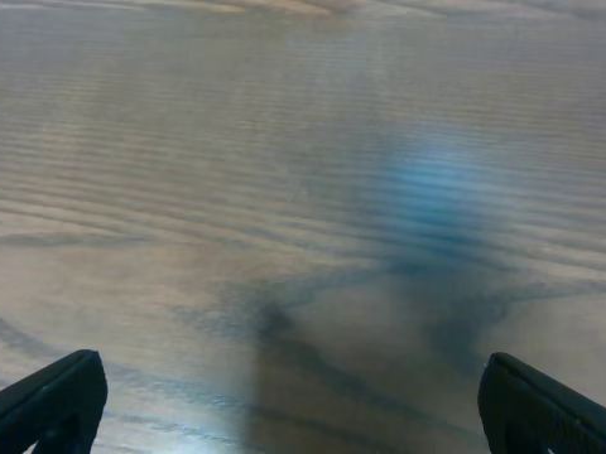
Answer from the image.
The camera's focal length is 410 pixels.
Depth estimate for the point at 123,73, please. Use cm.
Looks like 27.0 cm.
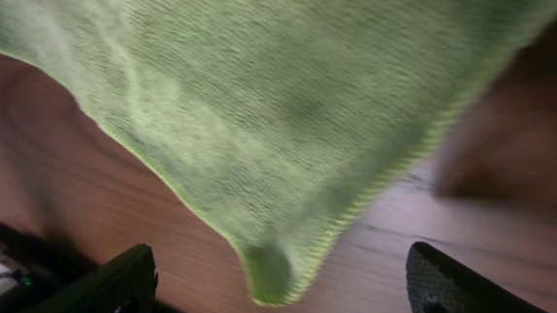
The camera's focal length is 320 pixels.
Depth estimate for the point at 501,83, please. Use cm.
Looks like 8.2 cm.
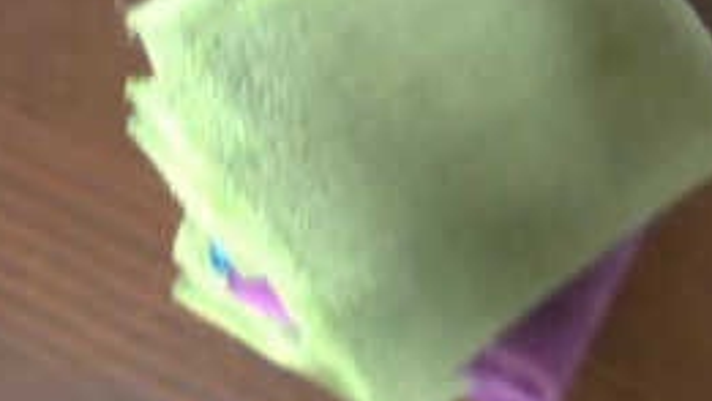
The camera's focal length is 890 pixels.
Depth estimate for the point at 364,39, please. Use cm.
Looks like 23.2 cm.
